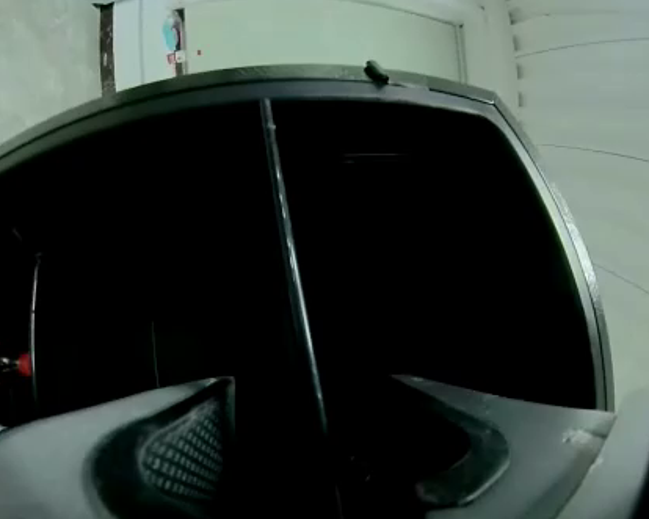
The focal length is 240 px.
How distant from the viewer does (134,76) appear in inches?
35.52

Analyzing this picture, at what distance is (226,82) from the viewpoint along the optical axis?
4.27 inches

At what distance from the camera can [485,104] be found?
5.57 inches

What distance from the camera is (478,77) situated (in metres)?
1.503

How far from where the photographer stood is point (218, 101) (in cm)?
10.4

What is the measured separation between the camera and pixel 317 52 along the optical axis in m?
1.282

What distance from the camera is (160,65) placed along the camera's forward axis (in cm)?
95.7

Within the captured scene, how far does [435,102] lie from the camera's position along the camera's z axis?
13.7 centimetres

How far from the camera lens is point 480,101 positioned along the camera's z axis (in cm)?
14.2
